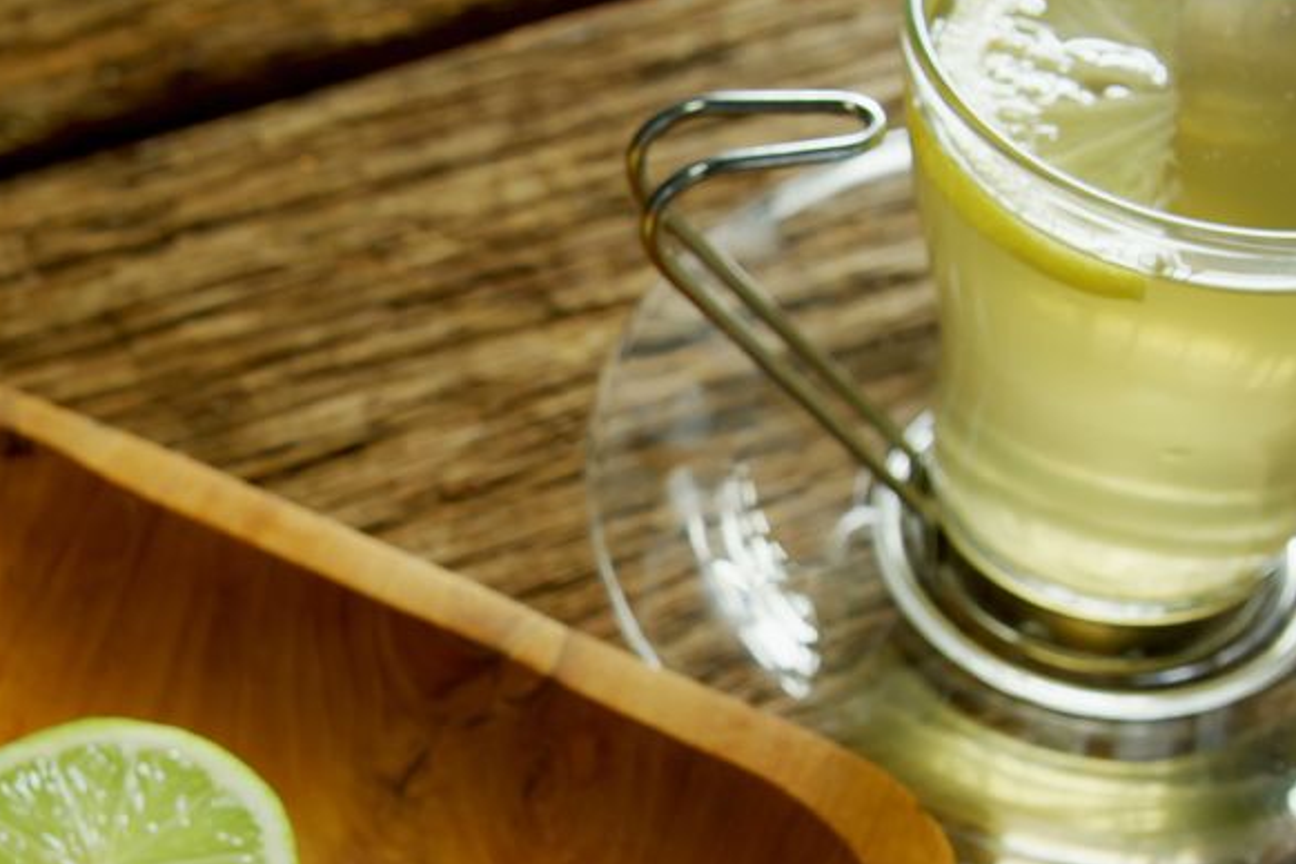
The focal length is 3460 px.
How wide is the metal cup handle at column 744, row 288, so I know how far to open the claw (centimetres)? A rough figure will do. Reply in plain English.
The real width of the metal cup handle at column 744, row 288 is roughly 3 centimetres.
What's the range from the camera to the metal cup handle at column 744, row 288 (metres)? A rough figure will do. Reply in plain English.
Looking through the camera, the metal cup handle at column 744, row 288 is about 0.45 metres away.
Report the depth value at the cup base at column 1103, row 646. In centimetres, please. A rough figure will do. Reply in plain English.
In camera coordinates, the cup base at column 1103, row 646 has a depth of 45 centimetres.
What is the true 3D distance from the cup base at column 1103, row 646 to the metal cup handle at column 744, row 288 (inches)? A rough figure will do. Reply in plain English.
A string stretched from the cup base at column 1103, row 646 to the metal cup handle at column 744, row 288 would measure 3 inches.
